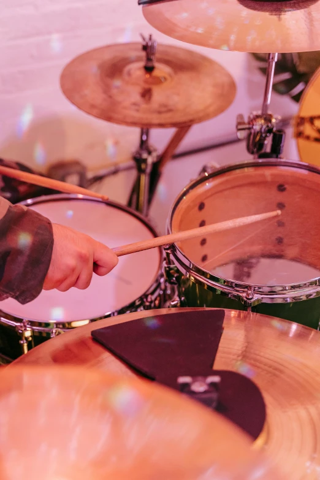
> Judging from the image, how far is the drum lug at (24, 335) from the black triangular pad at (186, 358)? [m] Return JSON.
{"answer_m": 0.36}
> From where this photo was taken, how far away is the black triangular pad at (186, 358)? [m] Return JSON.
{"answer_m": 1.07}
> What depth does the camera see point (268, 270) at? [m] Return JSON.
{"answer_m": 1.45}
